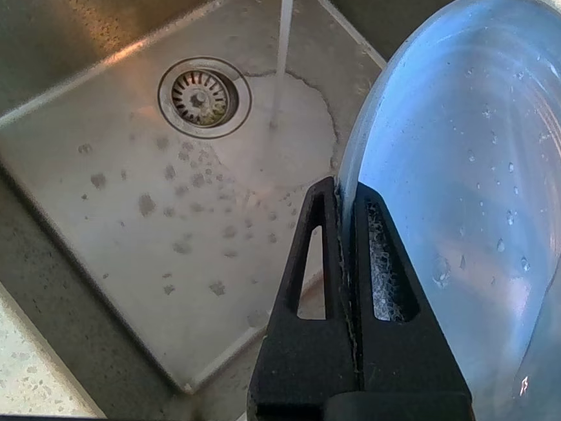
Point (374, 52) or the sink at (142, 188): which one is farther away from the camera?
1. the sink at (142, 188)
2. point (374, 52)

2

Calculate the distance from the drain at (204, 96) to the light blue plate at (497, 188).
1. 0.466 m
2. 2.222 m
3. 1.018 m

1

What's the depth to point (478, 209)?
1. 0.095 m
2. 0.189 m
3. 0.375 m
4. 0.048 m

2

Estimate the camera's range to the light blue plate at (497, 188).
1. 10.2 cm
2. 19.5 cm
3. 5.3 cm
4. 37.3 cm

2

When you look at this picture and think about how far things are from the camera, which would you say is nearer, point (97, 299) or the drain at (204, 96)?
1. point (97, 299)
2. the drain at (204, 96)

1

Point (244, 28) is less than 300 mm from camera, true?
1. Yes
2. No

2

